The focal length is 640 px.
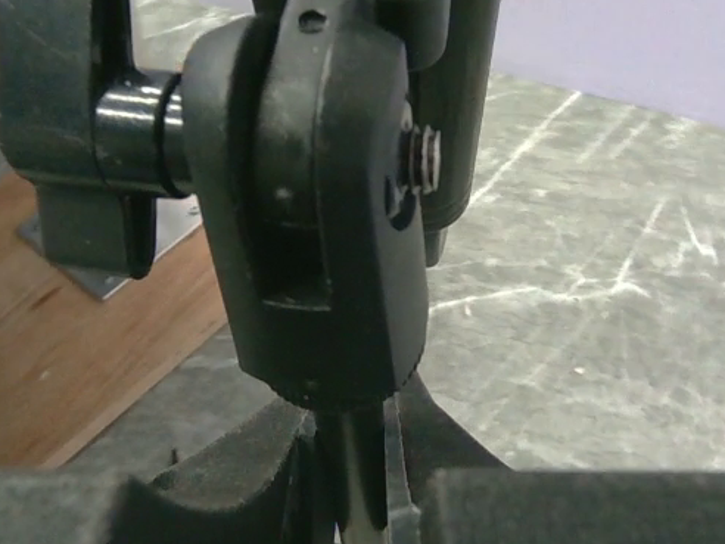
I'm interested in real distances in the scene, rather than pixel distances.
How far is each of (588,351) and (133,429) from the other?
27.1 centimetres

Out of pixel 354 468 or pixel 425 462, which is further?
pixel 354 468

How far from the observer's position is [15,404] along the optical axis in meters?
0.37

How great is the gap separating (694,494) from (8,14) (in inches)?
3.50

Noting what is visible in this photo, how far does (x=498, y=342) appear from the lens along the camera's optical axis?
0.39 m

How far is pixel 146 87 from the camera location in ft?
0.27

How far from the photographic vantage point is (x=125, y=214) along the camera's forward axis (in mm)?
91

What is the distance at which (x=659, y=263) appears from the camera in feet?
1.39

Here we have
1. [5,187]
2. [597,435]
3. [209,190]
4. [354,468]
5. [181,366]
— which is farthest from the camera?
[5,187]

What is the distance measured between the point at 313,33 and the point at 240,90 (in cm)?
1.2

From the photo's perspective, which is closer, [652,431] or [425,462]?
[425,462]

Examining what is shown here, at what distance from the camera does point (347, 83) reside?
7.5cm

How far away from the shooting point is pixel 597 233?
0.44 meters

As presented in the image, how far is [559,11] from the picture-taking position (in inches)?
19.93

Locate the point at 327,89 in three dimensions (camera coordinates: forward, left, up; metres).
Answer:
(0.074, 0.004, 0.021)

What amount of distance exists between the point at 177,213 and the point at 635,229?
321mm

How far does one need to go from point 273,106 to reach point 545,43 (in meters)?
0.51

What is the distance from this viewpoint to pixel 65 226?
9.2 cm

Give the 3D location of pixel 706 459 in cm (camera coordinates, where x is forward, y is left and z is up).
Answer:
(33.9, -18.9, -10.2)

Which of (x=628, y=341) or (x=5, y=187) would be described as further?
(x=5, y=187)

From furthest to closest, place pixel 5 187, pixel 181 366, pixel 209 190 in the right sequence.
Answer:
pixel 5 187 → pixel 181 366 → pixel 209 190

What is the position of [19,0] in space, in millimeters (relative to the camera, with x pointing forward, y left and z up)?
(80, 42, 33)

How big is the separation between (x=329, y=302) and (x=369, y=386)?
17 mm
